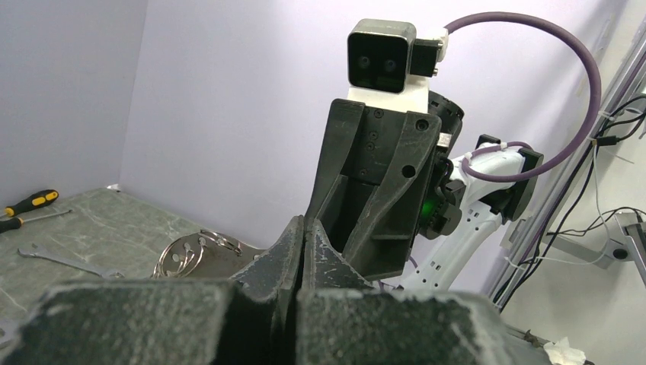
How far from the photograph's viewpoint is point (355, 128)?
20.7cm

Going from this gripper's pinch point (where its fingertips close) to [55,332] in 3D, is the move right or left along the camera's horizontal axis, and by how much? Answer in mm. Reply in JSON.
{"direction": "left", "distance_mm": 20}

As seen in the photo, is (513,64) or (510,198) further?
(513,64)

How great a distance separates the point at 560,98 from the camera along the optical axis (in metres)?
0.682

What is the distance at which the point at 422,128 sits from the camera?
0.651 ft

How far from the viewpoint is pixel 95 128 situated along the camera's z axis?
0.756m

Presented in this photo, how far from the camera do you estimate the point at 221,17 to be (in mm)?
751

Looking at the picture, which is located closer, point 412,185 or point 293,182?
point 412,185

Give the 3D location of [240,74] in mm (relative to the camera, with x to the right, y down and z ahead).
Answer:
(-193, -259, 774)

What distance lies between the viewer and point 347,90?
743mm

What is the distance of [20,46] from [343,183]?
0.669m

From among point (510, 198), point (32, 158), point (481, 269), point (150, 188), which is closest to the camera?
point (510, 198)

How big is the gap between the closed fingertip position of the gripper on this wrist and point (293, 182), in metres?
0.668

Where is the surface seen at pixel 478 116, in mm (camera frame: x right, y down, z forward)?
(341, -149, 716)

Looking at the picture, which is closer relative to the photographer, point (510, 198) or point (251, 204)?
point (510, 198)

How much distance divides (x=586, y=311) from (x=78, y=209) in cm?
136.1

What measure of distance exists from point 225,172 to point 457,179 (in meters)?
0.605

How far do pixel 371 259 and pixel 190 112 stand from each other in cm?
75.5

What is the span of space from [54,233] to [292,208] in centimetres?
48.3

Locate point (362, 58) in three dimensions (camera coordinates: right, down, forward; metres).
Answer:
(0.028, -0.085, 0.221)

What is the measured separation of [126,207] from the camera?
0.781m

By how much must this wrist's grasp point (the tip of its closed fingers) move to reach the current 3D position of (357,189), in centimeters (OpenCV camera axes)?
(2.9, -1.4, 6.4)

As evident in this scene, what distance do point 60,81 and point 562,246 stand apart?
1107 millimetres

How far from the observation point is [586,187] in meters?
0.713

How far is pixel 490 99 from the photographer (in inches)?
27.72

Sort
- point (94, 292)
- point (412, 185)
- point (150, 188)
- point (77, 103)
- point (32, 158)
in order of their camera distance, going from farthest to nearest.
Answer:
1. point (150, 188)
2. point (77, 103)
3. point (32, 158)
4. point (412, 185)
5. point (94, 292)

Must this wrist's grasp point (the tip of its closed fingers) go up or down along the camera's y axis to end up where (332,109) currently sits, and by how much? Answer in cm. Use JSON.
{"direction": "up", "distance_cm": 6.7}
